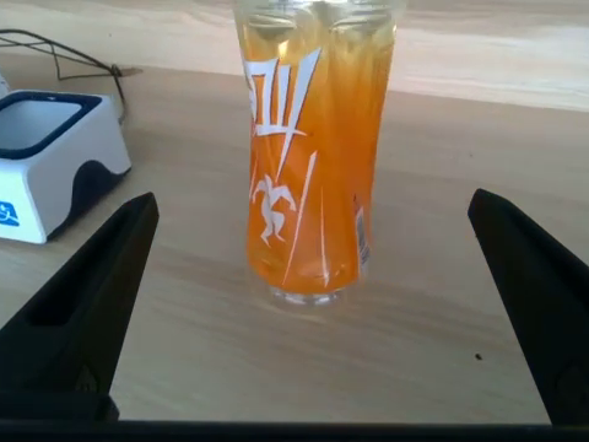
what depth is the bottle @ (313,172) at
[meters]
0.174 m
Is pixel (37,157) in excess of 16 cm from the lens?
Yes
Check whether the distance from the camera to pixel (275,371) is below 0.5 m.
Yes
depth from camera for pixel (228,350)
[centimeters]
23.7 cm
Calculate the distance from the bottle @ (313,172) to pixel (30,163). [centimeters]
19.3 cm
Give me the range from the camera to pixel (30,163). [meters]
0.250 m
